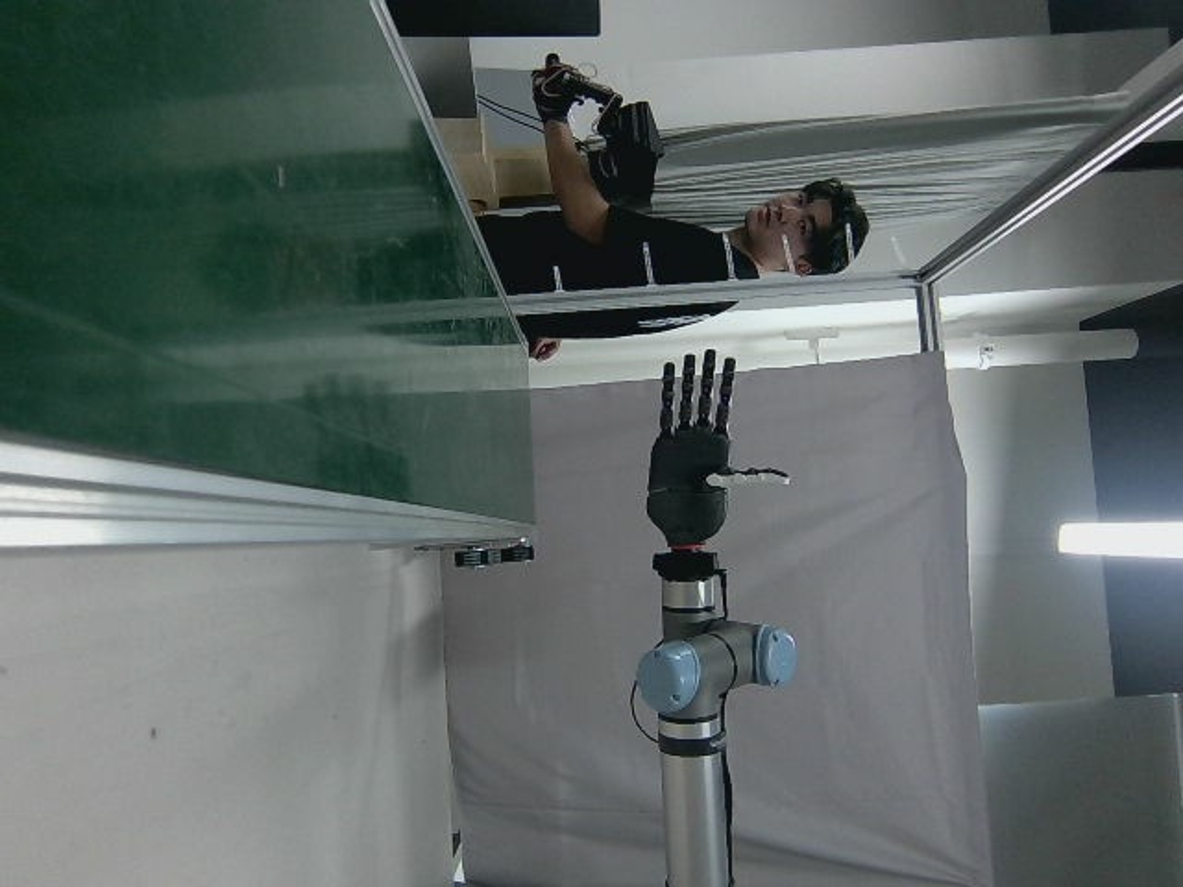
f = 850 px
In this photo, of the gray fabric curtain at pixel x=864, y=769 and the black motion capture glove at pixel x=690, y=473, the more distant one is the gray fabric curtain.
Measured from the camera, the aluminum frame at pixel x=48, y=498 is 16.2 cm away.
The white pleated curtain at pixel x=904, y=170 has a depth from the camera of 264.4 cm.
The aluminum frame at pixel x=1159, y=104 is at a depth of 91.5 cm.
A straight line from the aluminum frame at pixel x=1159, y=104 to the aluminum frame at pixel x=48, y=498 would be 110.4 cm long.
